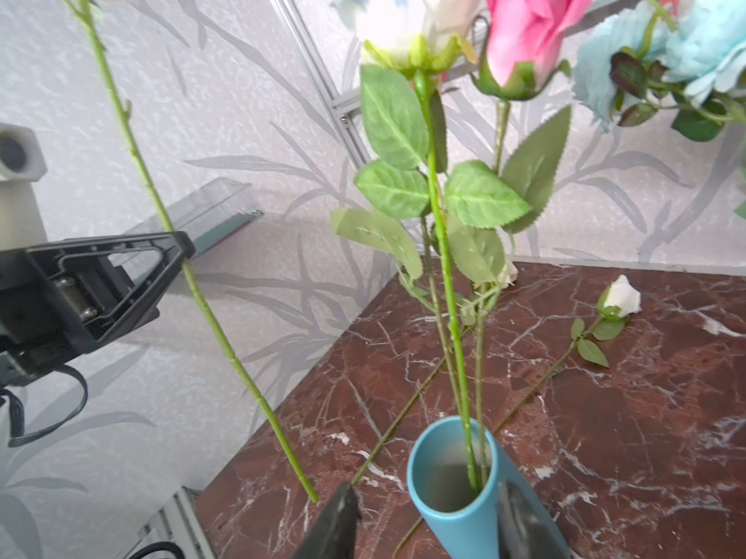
the blue vase at x=463, y=528 distance (gripper tips) (centimeters)	16.5
fingers to the blue-white rose at x=391, y=14 forward along the approach axis (centimeters)	13.2
the blue-white rose at x=391, y=14 left/right of gripper	left
Image-frame vertical shift to point the fingers at the blue-white rose at x=391, y=14	up
